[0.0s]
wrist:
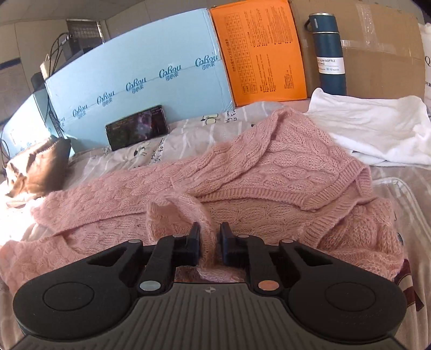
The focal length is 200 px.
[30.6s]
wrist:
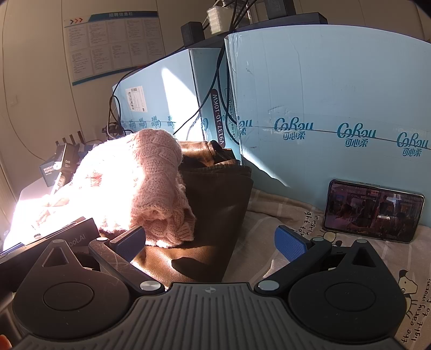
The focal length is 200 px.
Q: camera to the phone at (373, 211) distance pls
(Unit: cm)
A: 21.0 centimeters
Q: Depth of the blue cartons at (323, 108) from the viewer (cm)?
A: 21.4 centimeters
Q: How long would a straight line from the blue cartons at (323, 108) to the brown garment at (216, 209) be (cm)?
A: 19.1 centimeters
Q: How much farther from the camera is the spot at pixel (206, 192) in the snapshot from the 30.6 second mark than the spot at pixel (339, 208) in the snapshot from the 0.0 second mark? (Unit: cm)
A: 12.2 centimeters
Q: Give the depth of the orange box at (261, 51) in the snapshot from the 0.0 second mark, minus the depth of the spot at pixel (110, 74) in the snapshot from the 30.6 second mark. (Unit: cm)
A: -130.5 centimeters
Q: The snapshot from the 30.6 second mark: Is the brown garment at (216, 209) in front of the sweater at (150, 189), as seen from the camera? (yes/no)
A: no
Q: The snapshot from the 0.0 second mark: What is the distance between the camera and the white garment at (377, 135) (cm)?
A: 19.8 centimeters
